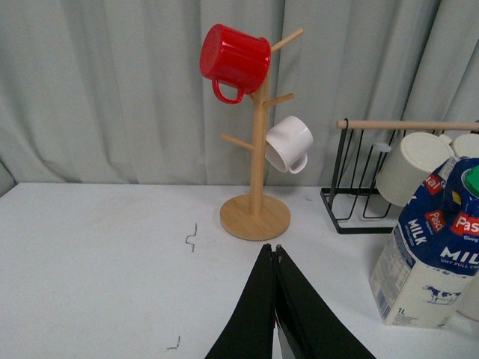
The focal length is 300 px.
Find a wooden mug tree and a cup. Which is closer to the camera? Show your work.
Wooden mug tree: pixel (253, 216), depth ≈ 52.6 cm
Cup: pixel (290, 138), depth ≈ 46.6 cm
Compare the depths: 46.6 < 52.6
Closer to the camera: cup
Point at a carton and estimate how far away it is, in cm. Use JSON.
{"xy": [428, 265], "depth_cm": 29.5}
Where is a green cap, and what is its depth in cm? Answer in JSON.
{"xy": [471, 179], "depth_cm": 26.5}
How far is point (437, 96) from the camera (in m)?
0.513
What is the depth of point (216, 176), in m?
0.616
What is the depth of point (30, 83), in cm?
49.6
